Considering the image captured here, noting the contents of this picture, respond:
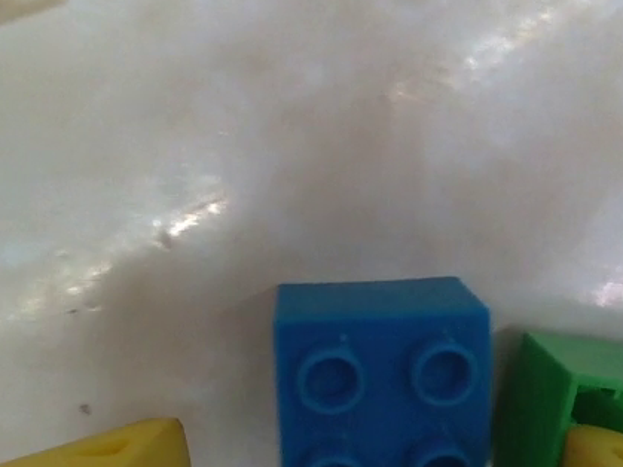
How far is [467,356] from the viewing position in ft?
0.270

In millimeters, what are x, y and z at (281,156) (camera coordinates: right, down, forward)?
(-5, -13, 98)

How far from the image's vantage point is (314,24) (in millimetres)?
94

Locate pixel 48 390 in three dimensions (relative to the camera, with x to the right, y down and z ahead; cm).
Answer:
(-4.5, 2.7, 10.4)

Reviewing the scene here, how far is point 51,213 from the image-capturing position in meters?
0.099

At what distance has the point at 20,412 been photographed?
10.5cm

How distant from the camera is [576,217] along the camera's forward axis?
0.101m

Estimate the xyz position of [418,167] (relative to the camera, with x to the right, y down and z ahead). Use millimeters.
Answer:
(18, -11, 98)

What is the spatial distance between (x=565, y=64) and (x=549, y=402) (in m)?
0.056

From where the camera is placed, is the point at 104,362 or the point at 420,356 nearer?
the point at 420,356

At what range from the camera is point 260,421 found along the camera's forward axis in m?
0.106

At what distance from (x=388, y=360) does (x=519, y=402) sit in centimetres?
3.2

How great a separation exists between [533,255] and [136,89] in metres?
0.073

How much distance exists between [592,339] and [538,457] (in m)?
0.026

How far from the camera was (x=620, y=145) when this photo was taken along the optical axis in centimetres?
9.8

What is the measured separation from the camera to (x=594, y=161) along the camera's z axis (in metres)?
0.099

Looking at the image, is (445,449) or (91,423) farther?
(91,423)

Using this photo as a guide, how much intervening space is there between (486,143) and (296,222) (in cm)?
3.5

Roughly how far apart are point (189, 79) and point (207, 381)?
5.1 centimetres

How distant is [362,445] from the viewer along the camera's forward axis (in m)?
0.086
